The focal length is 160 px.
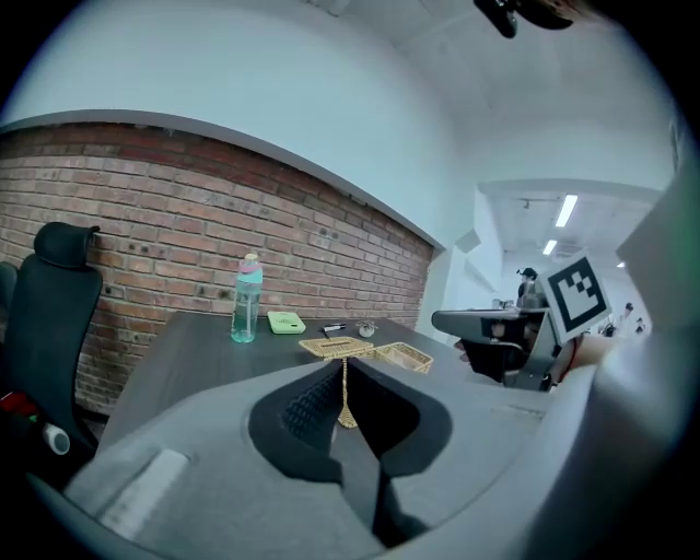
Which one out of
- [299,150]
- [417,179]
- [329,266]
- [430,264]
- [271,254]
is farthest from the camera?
[430,264]

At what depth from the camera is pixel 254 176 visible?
56.3 cm

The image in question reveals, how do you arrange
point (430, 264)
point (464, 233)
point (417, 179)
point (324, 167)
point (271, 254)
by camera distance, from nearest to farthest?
point (324, 167) → point (271, 254) → point (417, 179) → point (464, 233) → point (430, 264)

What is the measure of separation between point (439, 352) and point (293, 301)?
0.739 metres

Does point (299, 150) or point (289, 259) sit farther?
point (289, 259)

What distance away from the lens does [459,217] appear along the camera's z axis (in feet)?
4.087

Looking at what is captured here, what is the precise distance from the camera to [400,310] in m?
1.282

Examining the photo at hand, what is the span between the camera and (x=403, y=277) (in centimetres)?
122.3

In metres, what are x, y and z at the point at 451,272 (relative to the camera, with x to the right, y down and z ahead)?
(0.934, -0.032, 1.331)

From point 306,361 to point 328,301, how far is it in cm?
43.9

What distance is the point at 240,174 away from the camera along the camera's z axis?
0.529 meters

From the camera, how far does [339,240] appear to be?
0.850 meters

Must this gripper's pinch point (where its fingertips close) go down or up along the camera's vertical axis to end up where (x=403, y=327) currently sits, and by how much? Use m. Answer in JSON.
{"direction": "down", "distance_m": 0.275}

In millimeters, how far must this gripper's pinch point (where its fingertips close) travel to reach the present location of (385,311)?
1107

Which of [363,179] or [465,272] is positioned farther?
[465,272]

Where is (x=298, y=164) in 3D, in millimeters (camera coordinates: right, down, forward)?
(-199, -461, 589)

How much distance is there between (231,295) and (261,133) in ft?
2.052

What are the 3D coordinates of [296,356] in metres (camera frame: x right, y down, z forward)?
(-0.152, 0.243, 0.464)

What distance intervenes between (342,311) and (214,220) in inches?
30.04

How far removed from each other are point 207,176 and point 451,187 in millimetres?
1755

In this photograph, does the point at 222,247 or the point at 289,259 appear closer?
the point at 222,247

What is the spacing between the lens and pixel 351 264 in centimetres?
92.3

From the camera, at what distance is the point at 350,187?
28.32 inches

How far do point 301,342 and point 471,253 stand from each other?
2.266 meters

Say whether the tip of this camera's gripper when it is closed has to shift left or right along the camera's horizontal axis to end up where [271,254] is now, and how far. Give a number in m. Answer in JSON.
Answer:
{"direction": "left", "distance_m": 0.327}

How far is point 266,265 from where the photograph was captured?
2.165ft

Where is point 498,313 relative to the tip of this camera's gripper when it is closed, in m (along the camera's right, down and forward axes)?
(0.142, -0.017, 0.018)
